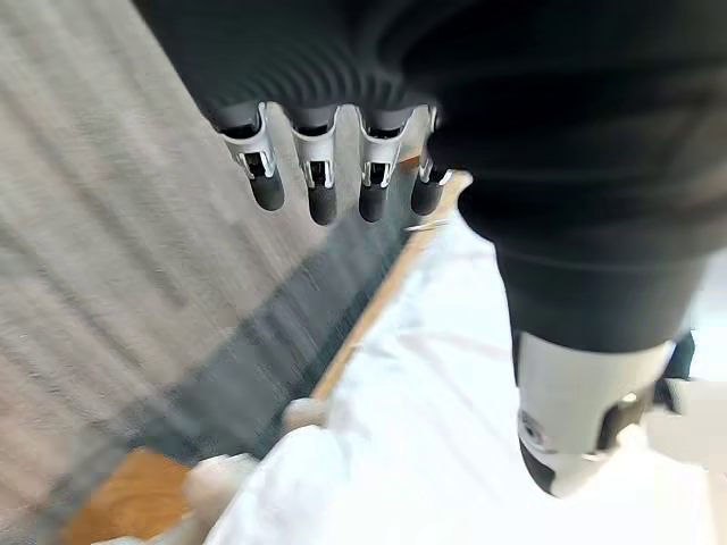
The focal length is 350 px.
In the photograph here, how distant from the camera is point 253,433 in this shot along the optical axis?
73.7 centimetres

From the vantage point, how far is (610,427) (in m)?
0.072

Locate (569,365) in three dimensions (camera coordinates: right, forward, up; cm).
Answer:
(3.7, 6.8, -1.4)

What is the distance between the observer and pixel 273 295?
78.4 cm

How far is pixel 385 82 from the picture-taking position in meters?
0.064

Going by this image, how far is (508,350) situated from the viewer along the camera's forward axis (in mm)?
359

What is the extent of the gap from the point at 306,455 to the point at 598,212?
0.283m

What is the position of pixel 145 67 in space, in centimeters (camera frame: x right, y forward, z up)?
(-38.7, 61.0, 38.8)

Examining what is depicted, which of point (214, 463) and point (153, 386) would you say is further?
point (153, 386)

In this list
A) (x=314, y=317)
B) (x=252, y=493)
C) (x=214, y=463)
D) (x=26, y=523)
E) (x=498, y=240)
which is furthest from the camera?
(x=314, y=317)

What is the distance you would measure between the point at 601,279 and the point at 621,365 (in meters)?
0.018

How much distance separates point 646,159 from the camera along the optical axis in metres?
0.046

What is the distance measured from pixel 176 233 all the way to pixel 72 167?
0.549 ft

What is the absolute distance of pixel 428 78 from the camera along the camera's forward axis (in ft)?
0.186

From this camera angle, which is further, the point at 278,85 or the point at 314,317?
the point at 314,317

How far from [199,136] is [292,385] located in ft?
1.794

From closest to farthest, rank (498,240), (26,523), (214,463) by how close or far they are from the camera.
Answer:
(498,240)
(214,463)
(26,523)

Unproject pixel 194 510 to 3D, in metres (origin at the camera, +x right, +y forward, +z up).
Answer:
(-0.156, 0.315, -0.192)

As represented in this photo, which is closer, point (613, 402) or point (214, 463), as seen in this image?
point (613, 402)

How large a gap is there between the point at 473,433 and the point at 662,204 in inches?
10.52

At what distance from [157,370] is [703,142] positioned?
71.0 cm

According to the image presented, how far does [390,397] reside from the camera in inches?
12.53

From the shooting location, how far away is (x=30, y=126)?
1.626 feet
